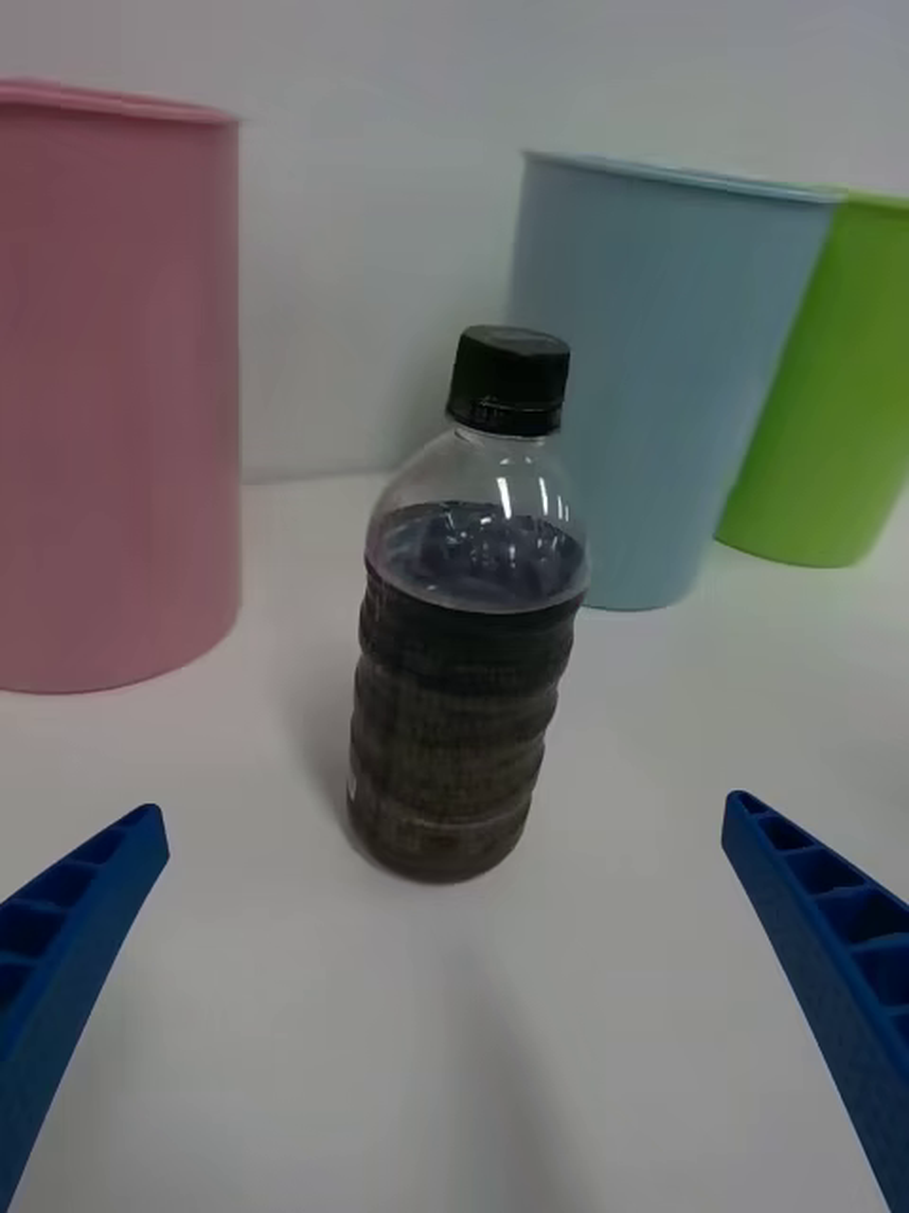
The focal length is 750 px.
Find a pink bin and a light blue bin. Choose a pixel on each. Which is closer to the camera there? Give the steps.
Pink bin: at (122, 452), depth ≈ 27.8 cm
Light blue bin: at (677, 323), depth ≈ 34.7 cm
Depths: 27.8 < 34.7
Answer: pink bin
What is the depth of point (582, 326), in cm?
36.1
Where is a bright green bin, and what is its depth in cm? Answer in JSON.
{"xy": [832, 448], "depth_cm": 47.0}
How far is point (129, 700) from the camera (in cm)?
32.7
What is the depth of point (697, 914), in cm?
26.3
